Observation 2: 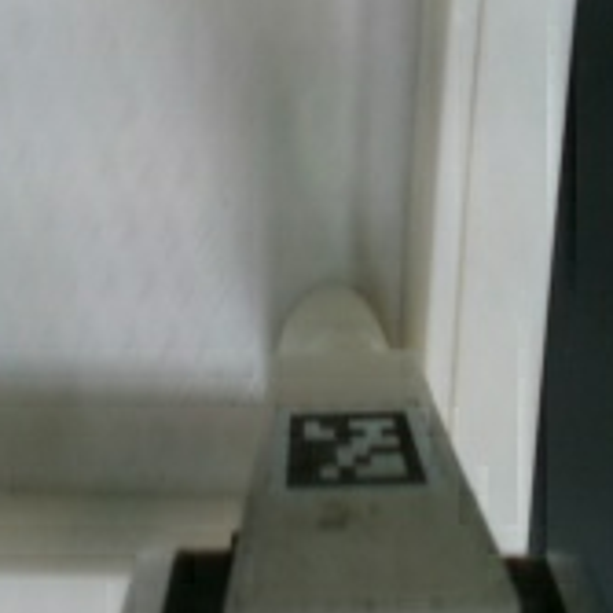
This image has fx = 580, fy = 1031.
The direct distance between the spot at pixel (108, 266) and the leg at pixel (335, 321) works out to 6 cm.
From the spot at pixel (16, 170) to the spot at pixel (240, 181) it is 5 cm.
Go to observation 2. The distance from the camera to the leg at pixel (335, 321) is 14 cm.
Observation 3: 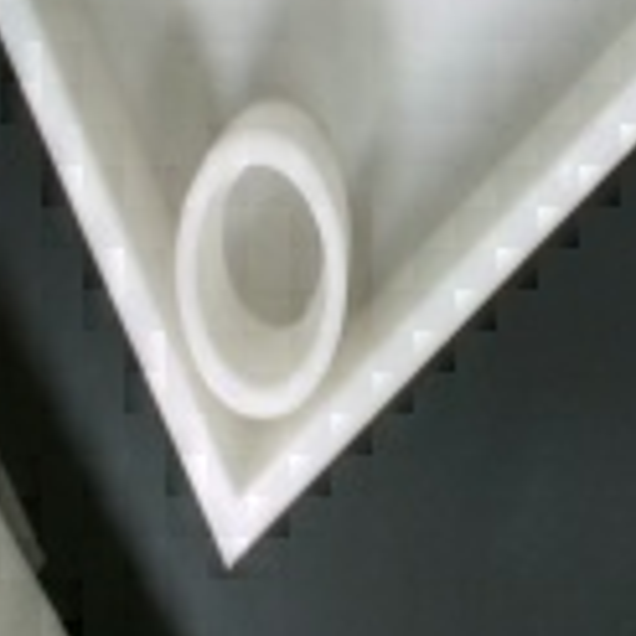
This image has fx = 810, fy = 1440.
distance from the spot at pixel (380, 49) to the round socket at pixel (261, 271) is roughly 4 cm
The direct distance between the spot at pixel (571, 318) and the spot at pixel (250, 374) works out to 7 cm.
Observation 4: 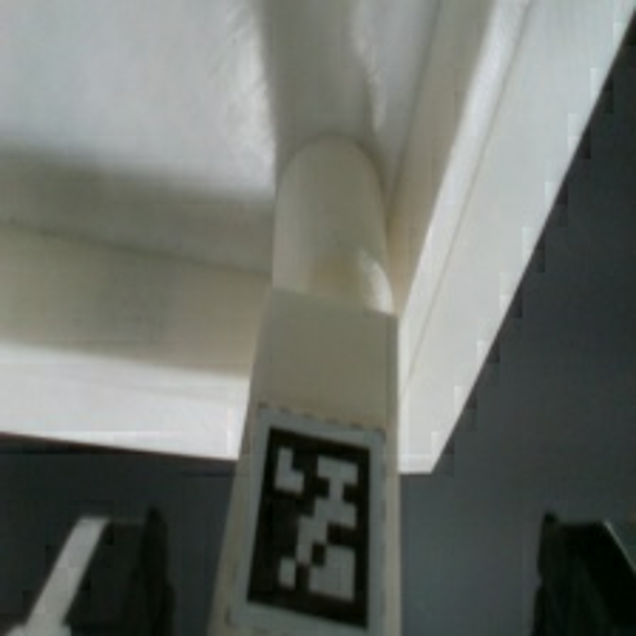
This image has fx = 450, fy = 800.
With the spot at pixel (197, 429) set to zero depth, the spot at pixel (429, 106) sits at -3 cm.
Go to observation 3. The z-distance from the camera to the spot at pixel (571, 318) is 18 cm.
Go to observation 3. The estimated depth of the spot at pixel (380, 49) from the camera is 17 cm.
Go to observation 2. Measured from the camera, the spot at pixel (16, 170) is 15 cm away.
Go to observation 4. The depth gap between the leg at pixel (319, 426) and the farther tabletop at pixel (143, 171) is 4 cm.
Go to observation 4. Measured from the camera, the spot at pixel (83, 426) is 14 cm away.
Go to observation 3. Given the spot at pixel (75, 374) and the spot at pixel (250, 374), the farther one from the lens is the spot at pixel (75, 374).
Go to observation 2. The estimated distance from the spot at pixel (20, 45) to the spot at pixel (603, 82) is 15 cm.
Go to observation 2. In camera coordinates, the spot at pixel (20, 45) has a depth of 14 cm.
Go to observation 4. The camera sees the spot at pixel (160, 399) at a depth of 13 cm.
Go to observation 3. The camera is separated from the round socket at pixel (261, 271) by 18 cm.
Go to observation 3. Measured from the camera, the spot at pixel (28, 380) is 19 cm away.
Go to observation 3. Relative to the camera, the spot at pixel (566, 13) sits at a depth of 17 cm.
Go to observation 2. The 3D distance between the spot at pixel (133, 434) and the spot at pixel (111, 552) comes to 2 cm.
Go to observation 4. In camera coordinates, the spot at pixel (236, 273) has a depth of 14 cm.
